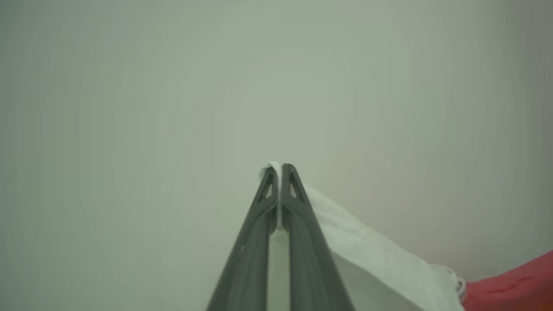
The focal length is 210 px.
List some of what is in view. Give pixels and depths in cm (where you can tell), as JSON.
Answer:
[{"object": "garment", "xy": [380, 255]}, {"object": "wall", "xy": [129, 85], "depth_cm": 30.4}]

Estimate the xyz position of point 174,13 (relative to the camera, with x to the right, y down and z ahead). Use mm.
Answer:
(-161, -240, 321)

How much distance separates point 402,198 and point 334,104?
0.733 feet

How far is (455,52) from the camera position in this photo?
420mm

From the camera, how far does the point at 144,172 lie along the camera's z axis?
26.4cm

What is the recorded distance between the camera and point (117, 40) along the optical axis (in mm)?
303

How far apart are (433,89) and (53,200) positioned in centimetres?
63.5

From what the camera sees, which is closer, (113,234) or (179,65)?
(113,234)

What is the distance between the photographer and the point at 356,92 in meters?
0.38

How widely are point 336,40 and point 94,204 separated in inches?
17.71

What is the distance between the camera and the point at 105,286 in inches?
9.29

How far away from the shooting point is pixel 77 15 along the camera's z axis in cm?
28.9

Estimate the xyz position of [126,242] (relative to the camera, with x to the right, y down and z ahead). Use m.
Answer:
(-0.181, 0.093, 0.246)

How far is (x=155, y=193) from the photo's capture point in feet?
0.86

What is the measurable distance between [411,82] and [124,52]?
0.50m

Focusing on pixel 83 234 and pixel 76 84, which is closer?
pixel 83 234

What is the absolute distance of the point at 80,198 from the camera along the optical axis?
9.59 inches

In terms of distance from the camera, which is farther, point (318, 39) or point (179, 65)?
point (318, 39)
